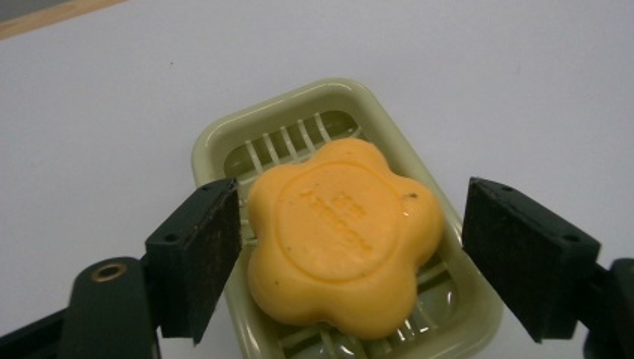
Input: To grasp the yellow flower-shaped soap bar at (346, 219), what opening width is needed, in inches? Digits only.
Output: 2.2
